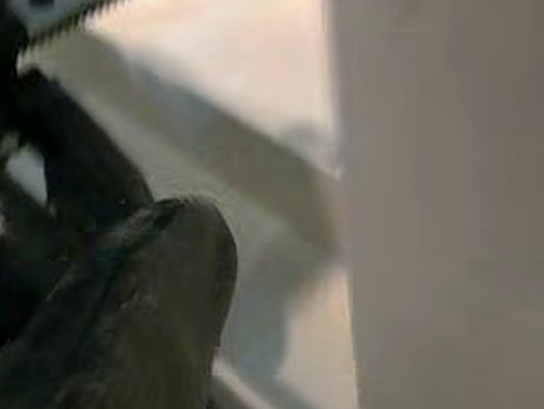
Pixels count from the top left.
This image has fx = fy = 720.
Find the depth of point 22,359.
6.7 cm
How far into the scene is point 136,308, counting from the camera?
7.1 cm
Tell me the distance between the camera and point 27,345.
6.9 cm
